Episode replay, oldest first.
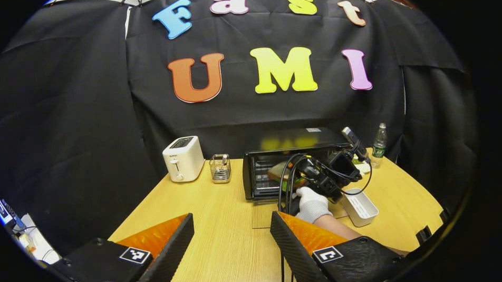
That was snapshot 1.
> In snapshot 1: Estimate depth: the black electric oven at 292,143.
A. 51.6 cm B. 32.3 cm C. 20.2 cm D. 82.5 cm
A
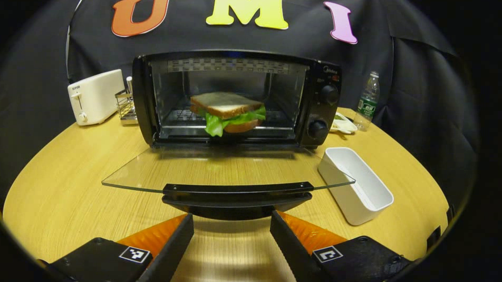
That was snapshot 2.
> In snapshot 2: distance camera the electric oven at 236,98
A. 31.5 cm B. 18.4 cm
A
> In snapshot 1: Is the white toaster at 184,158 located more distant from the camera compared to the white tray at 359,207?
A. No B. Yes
B
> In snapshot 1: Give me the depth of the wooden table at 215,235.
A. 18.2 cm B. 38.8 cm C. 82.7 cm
B
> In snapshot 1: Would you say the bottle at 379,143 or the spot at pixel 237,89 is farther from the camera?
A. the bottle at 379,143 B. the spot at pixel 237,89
B
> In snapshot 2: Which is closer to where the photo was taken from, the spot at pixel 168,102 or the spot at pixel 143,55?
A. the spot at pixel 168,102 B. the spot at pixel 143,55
B
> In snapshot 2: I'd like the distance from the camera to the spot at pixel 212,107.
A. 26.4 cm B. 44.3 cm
A
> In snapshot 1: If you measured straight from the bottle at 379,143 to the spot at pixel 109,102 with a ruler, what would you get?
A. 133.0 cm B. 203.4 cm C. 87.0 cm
A
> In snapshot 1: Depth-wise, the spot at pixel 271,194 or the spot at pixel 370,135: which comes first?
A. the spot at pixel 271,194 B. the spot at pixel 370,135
A
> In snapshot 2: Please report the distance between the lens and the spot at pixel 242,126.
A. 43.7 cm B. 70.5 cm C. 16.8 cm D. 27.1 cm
D
